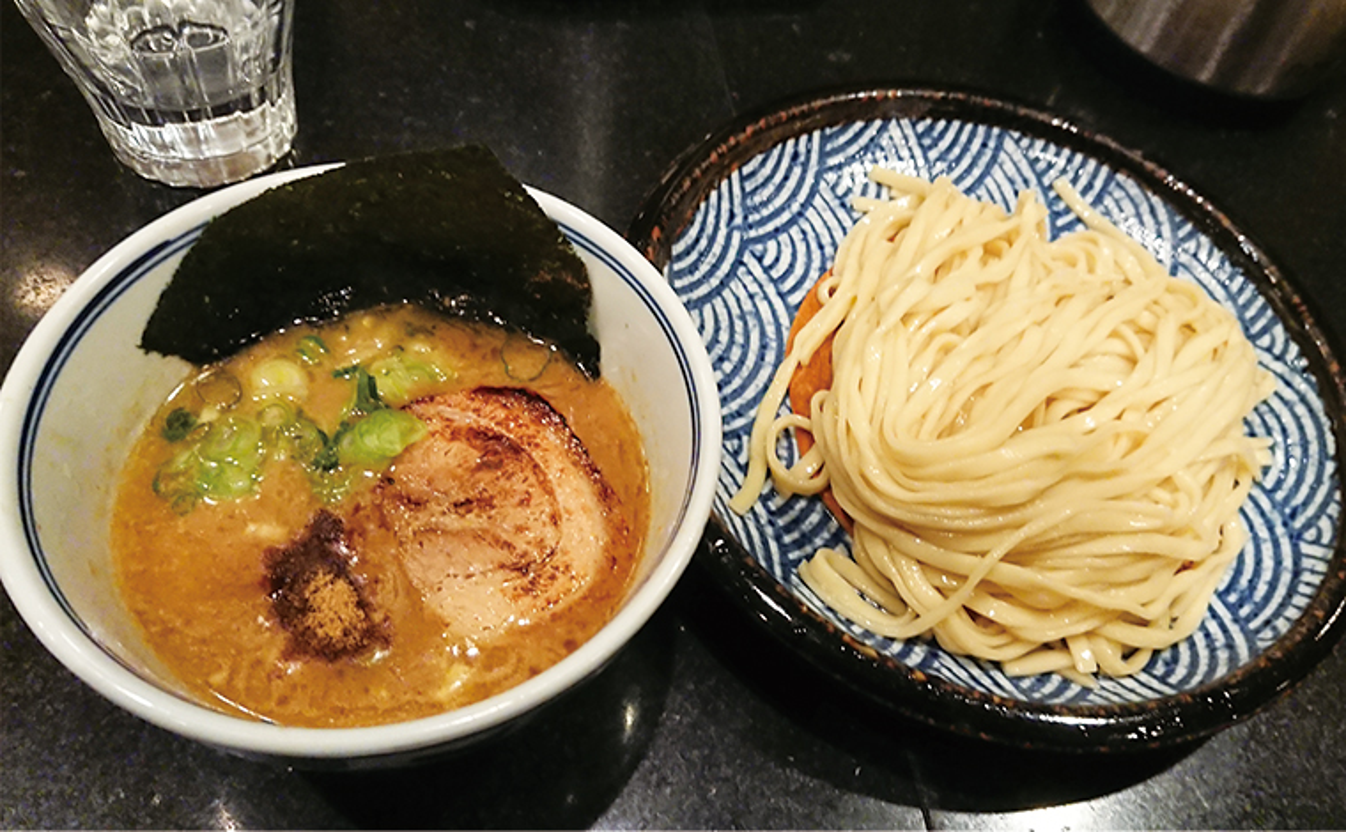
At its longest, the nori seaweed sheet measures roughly 93 mm.
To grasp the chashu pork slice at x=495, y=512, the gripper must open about 58 mm.
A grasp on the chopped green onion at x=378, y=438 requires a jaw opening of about 12 mm.
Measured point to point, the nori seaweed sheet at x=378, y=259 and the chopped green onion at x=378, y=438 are 45 mm apart.
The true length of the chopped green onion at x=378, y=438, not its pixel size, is 22 mm.
